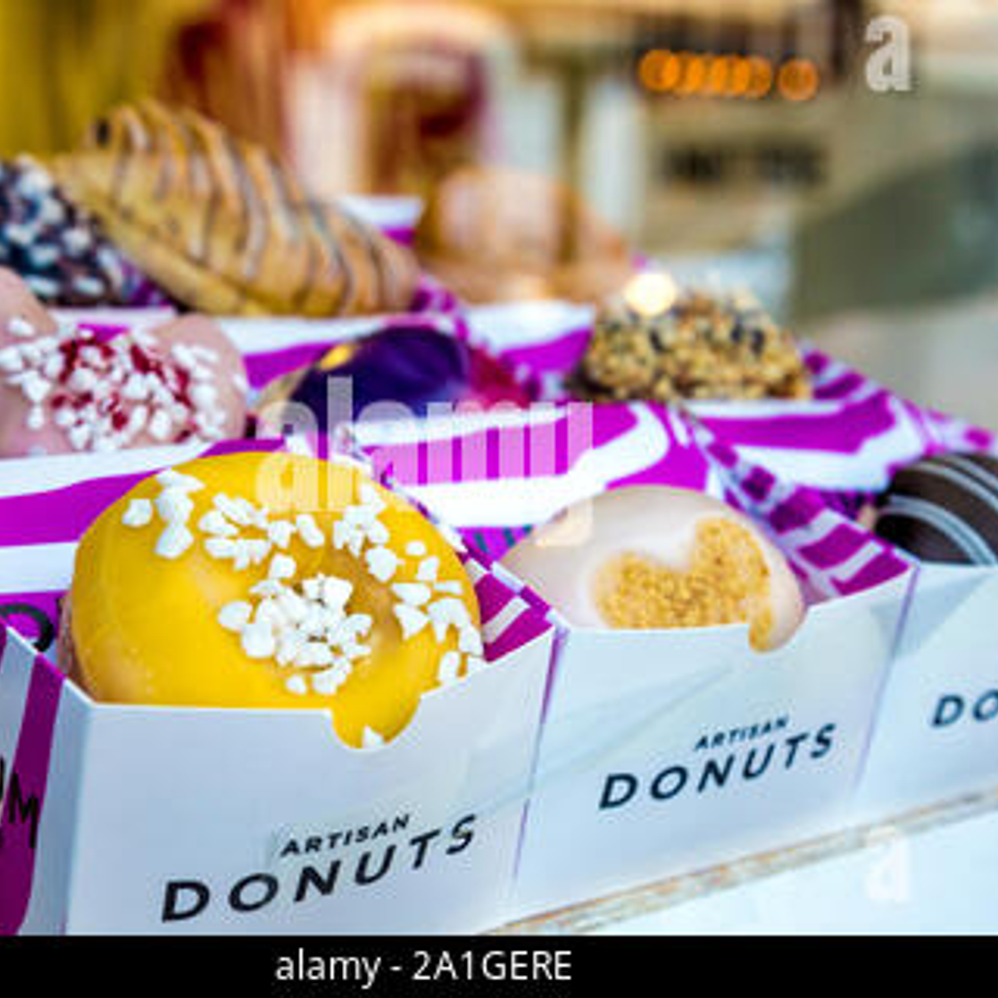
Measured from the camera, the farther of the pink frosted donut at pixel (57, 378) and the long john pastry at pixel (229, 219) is the long john pastry.
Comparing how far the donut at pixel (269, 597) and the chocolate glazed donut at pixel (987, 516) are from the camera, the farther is the chocolate glazed donut.
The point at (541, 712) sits 528 millimeters from the camera.
